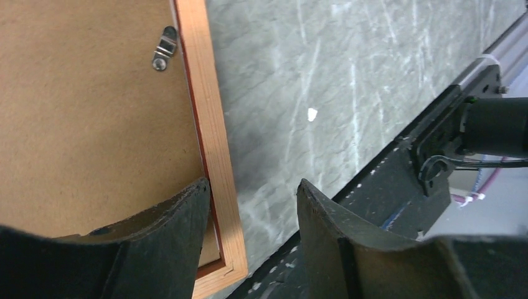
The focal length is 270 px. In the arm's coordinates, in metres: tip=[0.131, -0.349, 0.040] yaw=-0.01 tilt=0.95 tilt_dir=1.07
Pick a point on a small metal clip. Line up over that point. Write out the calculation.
Small metal clip: at (165, 50)
Going straight down, the gripper lands at: (228, 174)
Offset right in the image: about -0.041 m
Offset up in the image: about 0.071 m
Image right, in the arm's axes = (cos(yaw), sin(yaw)) = (cos(-0.01), sin(-0.01)) = (1.000, -0.010)
Image up, in the arm's axes = (-sin(yaw), cos(yaw)) = (0.010, 1.000)
Move = offset right * image right + offset up * image up = -0.041 * (1.000, -0.010) + 0.071 * (0.010, 1.000) = (-0.040, 0.071) m
New position = tip + move = (0.131, -0.349) + (-0.040, 0.071) = (0.091, -0.278) m
Distance to move = sqrt((-0.040)^2 + 0.071^2) = 0.081 m
Lined up before moving (within 0.02 m)? 0.081 >= 0.02, so no
